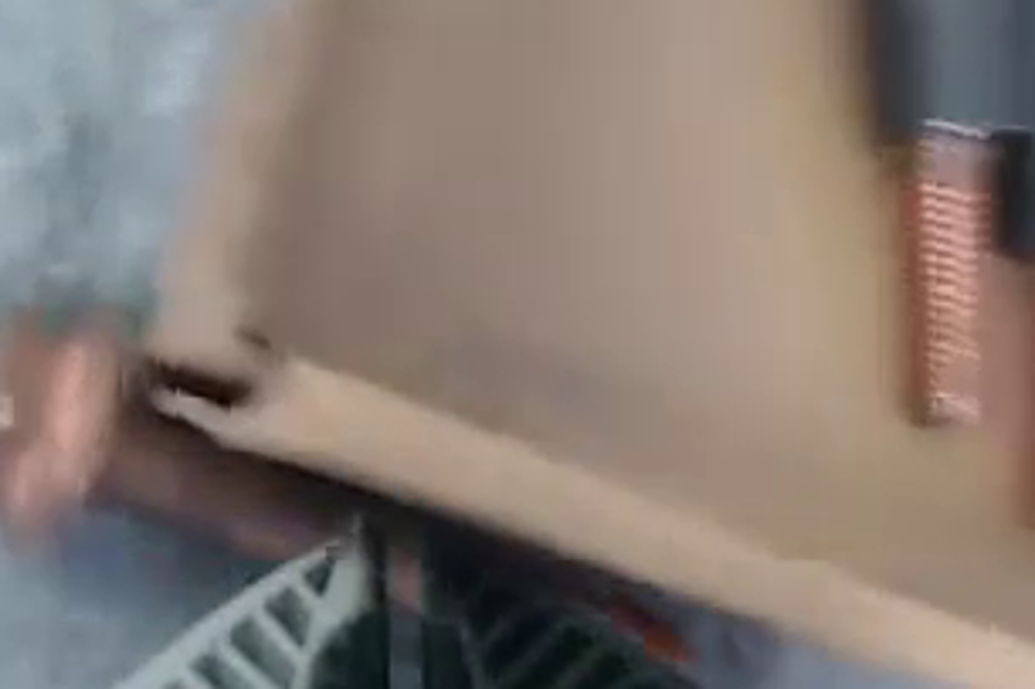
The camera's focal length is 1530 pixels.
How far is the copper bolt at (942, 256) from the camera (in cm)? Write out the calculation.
Actual span ≈ 3.1 cm
Edges: (936, 423), (948, 134)
Span in the image = √((948 − 936)² + (423 − 134)²) = 289 px
Distance from the camera = focal length × actual span ÷ span in the image = 1530 × 3.1 ÷ 289 = 16.4 cm
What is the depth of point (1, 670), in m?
0.13
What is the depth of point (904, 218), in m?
0.17
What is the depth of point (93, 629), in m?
0.13
